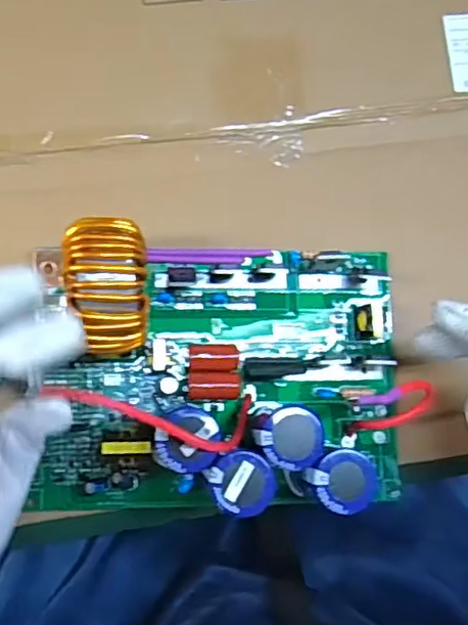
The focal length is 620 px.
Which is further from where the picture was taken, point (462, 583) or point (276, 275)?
point (462, 583)

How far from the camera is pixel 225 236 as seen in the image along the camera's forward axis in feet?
1.166

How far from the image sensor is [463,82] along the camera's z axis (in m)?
0.385

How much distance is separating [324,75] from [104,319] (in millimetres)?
207

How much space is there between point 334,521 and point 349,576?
1.55 inches

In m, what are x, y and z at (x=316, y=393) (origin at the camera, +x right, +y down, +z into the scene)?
(0.045, 0.044, 0.340)

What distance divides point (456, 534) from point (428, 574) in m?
0.042

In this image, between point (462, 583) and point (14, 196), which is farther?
point (462, 583)

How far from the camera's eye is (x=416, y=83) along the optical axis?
1.247 ft

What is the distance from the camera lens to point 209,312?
34.2 cm

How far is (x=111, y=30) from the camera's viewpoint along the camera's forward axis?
358 mm

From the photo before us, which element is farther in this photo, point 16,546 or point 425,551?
point 425,551

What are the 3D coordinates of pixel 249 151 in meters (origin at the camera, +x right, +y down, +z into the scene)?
(0.009, -0.094, 0.363)

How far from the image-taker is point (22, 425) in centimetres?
24.6

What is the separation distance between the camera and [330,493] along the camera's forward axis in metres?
0.284

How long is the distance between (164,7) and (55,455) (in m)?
0.264

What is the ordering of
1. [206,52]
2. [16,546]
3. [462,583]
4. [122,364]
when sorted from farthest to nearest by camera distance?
[462,583]
[16,546]
[206,52]
[122,364]

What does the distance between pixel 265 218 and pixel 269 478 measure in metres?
0.153

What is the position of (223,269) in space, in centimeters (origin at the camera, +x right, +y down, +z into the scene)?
(-0.6, -2.4, 34.6)

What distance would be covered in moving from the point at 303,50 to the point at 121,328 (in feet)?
0.687

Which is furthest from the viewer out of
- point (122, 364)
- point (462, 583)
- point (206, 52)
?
point (462, 583)

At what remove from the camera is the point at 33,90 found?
0.351 meters

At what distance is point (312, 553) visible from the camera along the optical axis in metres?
0.460
